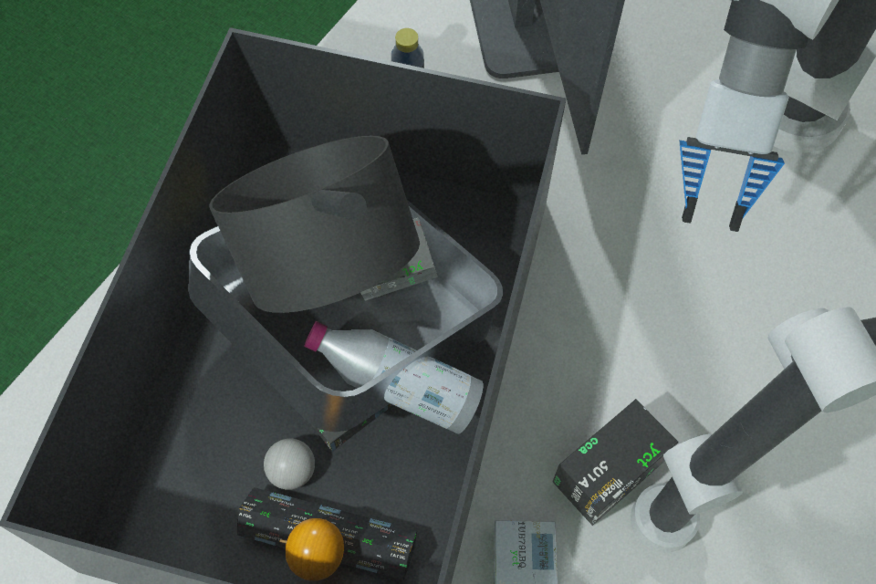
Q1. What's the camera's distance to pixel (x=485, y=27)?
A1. about 1413 millimeters

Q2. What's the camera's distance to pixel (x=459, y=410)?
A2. about 1039 millimeters

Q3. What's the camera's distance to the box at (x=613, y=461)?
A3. about 1061 millimeters

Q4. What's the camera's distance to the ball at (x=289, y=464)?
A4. about 1070 millimeters

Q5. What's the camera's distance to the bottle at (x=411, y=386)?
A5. about 1029 millimeters

